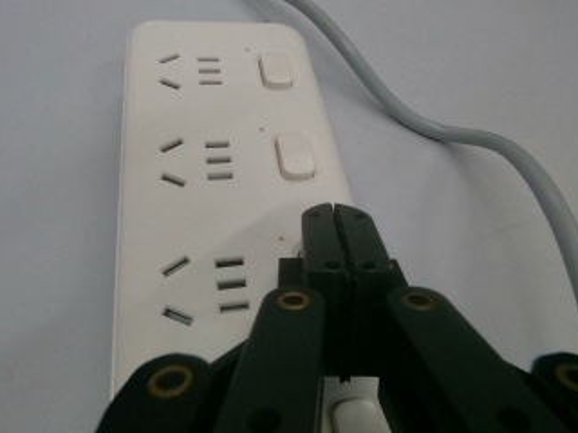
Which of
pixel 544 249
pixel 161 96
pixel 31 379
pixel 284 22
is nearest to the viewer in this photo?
pixel 31 379

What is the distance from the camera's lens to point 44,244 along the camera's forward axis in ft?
0.435

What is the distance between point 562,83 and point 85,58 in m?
0.255

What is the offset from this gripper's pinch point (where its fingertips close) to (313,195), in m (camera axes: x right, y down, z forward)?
(-0.003, -0.014, 0.011)

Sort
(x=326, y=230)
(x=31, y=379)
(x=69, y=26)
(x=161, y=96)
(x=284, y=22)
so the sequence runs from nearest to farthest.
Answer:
(x=326, y=230), (x=31, y=379), (x=161, y=96), (x=69, y=26), (x=284, y=22)

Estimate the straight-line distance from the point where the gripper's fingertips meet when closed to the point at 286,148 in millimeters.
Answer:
36

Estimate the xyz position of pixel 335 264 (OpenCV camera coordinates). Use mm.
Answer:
(9, 10, 80)

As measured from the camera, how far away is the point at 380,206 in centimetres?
16.0

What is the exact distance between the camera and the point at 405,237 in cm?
15.4

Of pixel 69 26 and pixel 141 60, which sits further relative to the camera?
pixel 69 26

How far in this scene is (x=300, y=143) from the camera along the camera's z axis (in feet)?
0.431

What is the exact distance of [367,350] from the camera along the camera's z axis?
78 mm

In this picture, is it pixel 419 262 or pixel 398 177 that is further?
pixel 398 177

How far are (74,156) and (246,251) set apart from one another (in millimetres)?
89

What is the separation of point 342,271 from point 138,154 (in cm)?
7.9

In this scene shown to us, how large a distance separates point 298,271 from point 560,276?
127mm

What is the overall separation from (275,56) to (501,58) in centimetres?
15.2

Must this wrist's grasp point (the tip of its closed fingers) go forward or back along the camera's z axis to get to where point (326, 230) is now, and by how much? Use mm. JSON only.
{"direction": "back", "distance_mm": 23}

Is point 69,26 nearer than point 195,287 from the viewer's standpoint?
No

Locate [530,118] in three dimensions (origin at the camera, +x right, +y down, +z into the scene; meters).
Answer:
(0.126, -0.052, 0.202)

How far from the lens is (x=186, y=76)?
143 mm

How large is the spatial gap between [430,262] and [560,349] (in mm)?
54

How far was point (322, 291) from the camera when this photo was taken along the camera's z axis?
0.077 m

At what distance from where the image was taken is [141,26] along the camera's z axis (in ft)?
0.505

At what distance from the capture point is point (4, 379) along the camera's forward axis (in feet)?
0.364

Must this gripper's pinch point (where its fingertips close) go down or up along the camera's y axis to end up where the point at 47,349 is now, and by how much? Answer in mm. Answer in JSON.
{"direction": "down", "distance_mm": 32}

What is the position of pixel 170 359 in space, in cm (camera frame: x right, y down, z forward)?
(-1.8, 2.2, 6.1)
